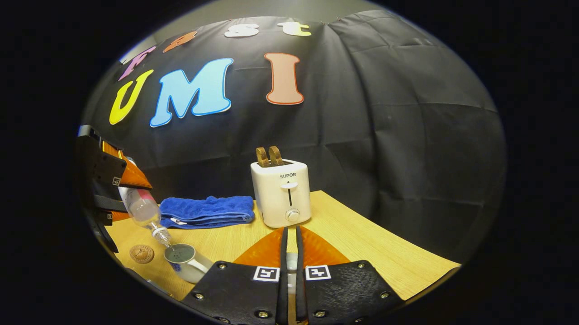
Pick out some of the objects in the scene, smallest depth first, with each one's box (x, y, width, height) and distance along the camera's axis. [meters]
1. white toaster: [250, 159, 61, 69], 0.309 m
2. blue towel: [160, 196, 95, 33], 0.352 m
3. colorful letter cutout: [150, 58, 83, 69], 0.404 m
4. colorful letter cutout: [264, 53, 40, 52], 0.512 m

